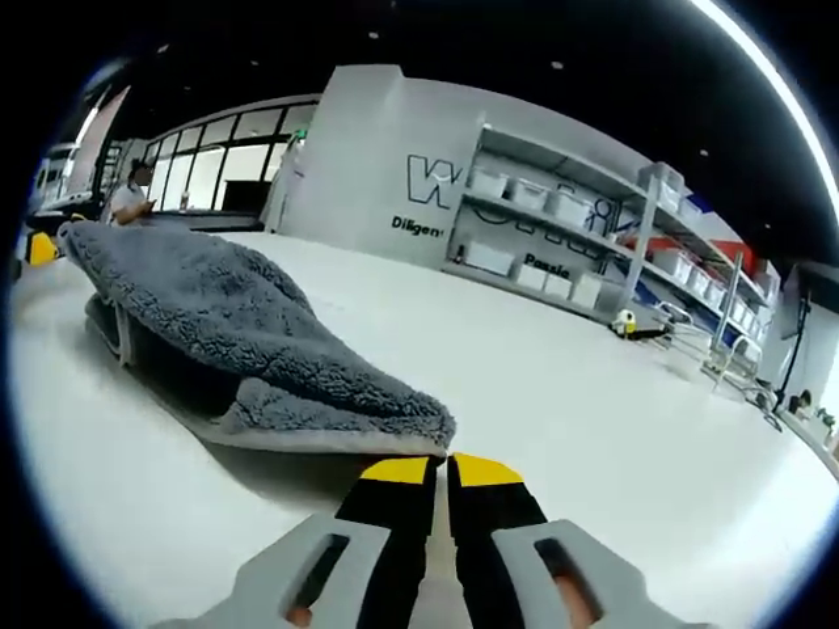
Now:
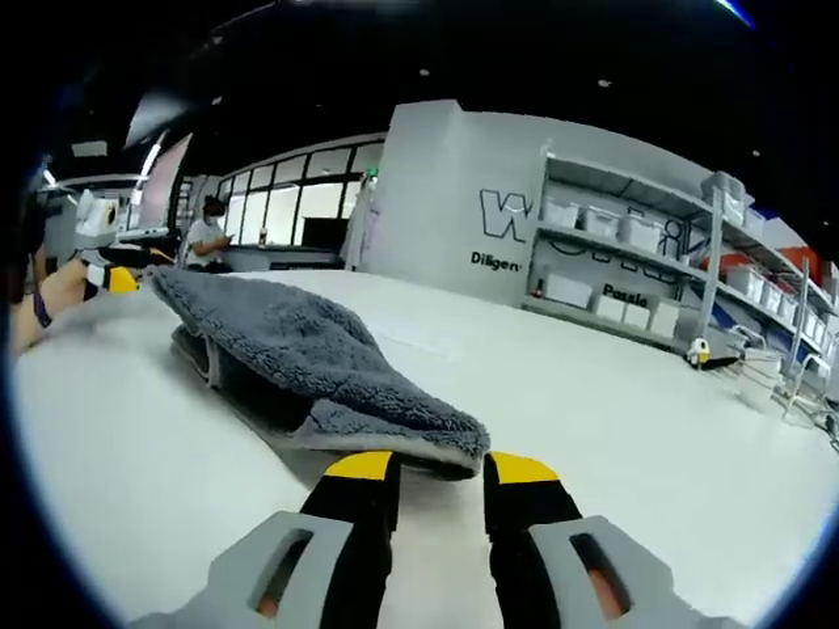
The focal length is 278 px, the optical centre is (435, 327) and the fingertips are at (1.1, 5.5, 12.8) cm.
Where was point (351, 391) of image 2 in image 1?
[287, 367]
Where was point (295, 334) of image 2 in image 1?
[217, 293]
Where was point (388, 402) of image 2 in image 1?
[333, 384]
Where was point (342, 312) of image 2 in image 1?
[271, 264]
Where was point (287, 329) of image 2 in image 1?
[208, 287]
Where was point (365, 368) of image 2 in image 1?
[300, 334]
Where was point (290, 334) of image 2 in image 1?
[211, 293]
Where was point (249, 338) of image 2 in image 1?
[163, 301]
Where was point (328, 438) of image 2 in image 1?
[262, 435]
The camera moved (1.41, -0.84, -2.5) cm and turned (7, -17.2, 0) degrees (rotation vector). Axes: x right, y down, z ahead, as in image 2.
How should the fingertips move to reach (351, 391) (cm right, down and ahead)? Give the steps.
In image 1: (287, 367)
Lens distortion: too large to triangulate
Depth by eye ≈ 14.0 cm
Right of the camera ≈ -4.4 cm
Down from the camera ≈ 3.4 cm
From the fingertips = (right, down, depth) - fingertips = (-4.4, 3.4, 14.0) - (1.1, 5.5, 12.8) = (-5.5, -2.1, 1.2) cm
Between the fingers? no
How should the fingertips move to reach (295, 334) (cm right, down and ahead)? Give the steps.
In image 1: (217, 293)
Lens distortion: too large to triangulate
Depth by eye ≈ 17.4 cm
Right of the camera ≈ -9.6 cm
Down from the camera ≈ 0.5 cm
From the fingertips = (right, down, depth) - fingertips = (-9.6, 0.5, 17.4) - (1.1, 5.5, 12.8) = (-10.7, -5.0, 4.6) cm
Between the fingers? no
